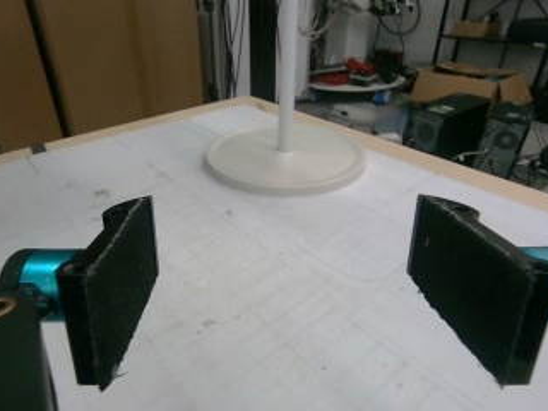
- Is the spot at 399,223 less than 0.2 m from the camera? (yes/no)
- No
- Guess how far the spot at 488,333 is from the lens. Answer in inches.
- Approx. 3.1 in
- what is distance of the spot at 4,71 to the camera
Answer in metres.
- Approx. 1.449 m
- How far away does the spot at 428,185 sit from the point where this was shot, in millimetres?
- Approx. 439 mm
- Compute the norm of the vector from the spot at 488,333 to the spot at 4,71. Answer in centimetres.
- Approx. 188.9 cm
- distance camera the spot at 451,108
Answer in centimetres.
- Approx. 163.1 cm
